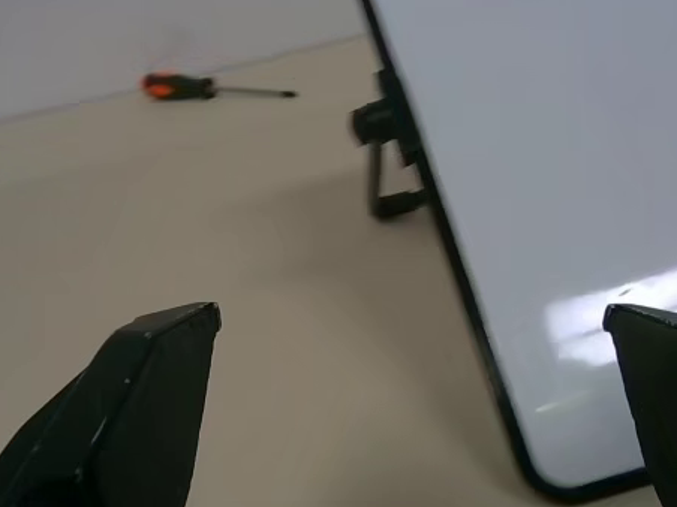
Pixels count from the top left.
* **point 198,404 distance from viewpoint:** 9.2 cm
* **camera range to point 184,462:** 8.4 cm
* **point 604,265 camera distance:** 19.6 cm
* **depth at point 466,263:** 20.1 cm
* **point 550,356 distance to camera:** 19.0 cm
